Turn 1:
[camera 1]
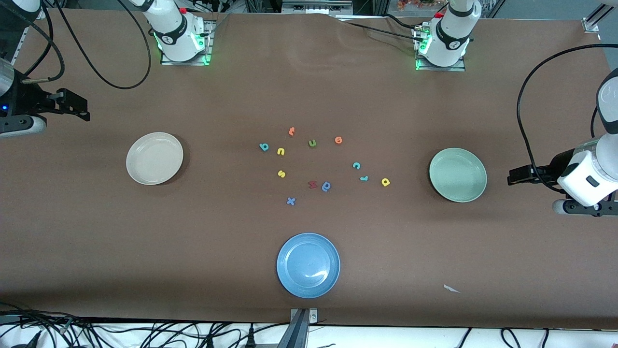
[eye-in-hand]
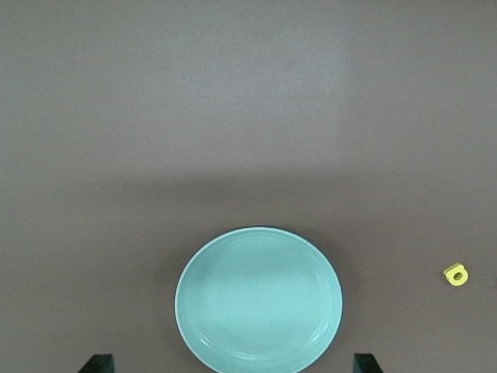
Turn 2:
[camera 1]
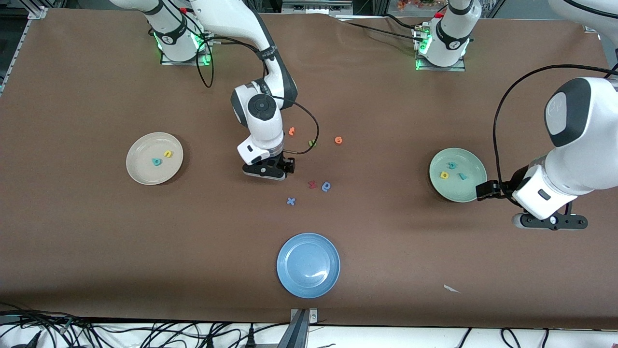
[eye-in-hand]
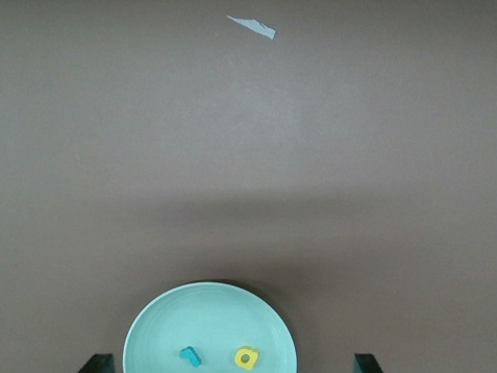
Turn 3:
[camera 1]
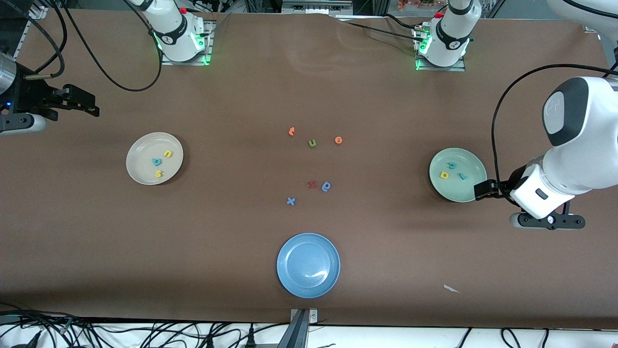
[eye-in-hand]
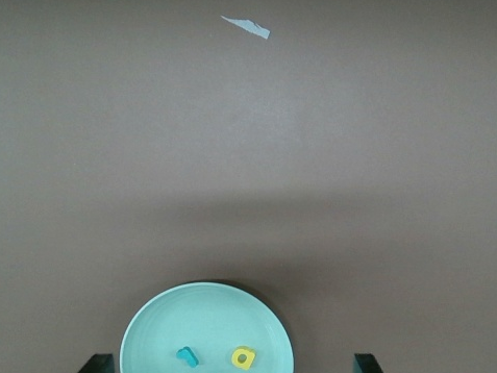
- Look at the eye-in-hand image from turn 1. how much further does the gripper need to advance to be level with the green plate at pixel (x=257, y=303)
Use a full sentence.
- Moving straight along its axis, the tool tip reaches the level of the green plate at pixel (x=257, y=303) after 12.9 in.
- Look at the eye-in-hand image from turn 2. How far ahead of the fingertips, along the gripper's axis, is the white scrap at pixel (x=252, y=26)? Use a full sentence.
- Ignoring sideways offset, the white scrap at pixel (x=252, y=26) is ahead of the fingertips along the gripper's pointing direction by 11.3 in.
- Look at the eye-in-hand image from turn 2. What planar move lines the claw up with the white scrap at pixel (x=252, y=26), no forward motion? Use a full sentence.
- Aligning the claw with the white scrap at pixel (x=252, y=26) in the gripper's frame takes 0.1 in to the right and 9.2 in up.
